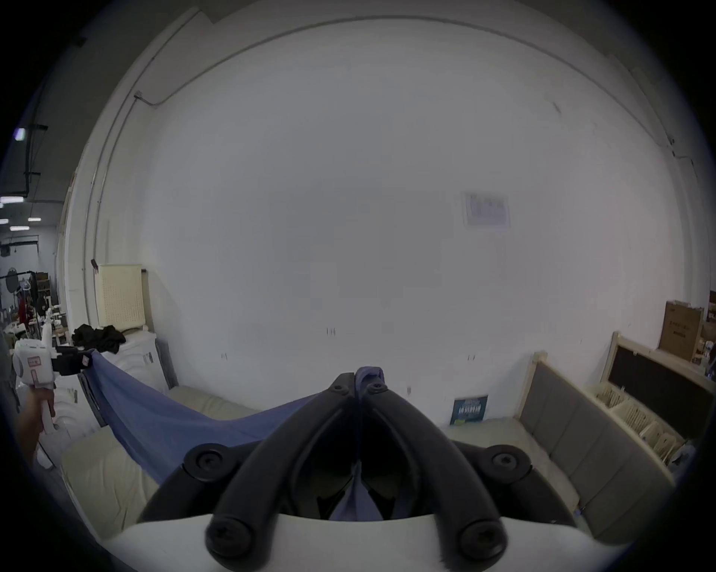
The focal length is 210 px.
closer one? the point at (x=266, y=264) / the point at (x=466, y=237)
point at (x=466, y=237)

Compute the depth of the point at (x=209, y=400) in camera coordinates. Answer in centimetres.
90.6

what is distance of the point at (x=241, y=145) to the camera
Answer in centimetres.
87.1

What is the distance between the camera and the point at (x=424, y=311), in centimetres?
81.6

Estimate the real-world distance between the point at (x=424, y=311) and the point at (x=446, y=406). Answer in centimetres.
48.4

